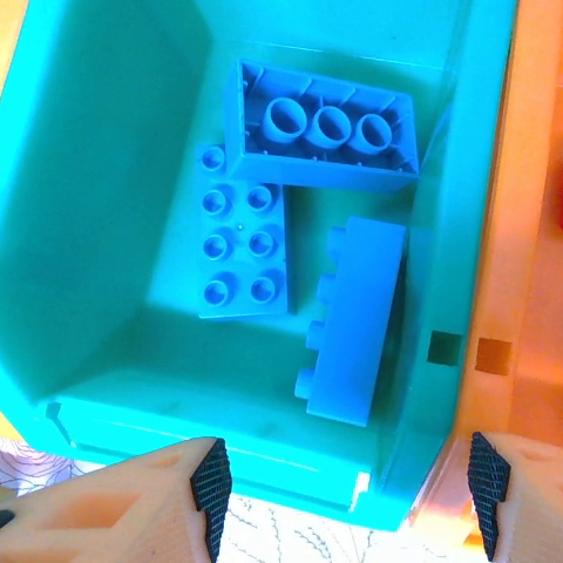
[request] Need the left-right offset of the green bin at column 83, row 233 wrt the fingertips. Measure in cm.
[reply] Estimate: 8.0 centimetres left.
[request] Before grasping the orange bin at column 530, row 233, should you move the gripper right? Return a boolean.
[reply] true
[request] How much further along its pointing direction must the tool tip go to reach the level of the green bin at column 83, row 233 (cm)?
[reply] Something like 6.3 centimetres.
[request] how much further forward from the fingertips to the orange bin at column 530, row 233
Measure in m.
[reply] Around 0.023 metres forward.
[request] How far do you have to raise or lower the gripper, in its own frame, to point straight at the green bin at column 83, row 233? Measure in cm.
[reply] Shift 2.6 centimetres up.
